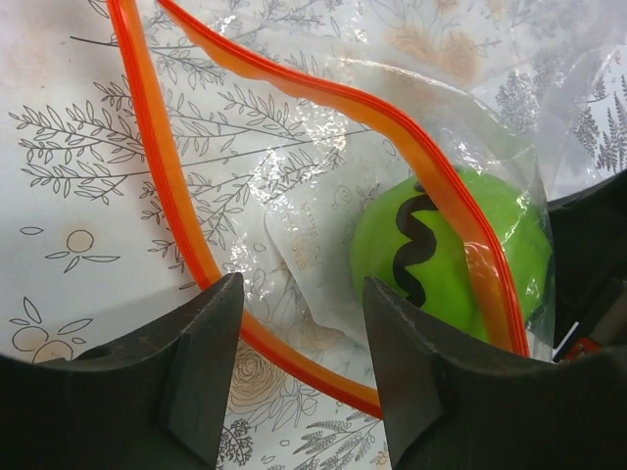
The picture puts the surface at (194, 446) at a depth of 8.8 centimeters.
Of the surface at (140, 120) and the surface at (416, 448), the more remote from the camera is the surface at (140, 120).
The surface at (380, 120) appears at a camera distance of 14.8 centimeters.
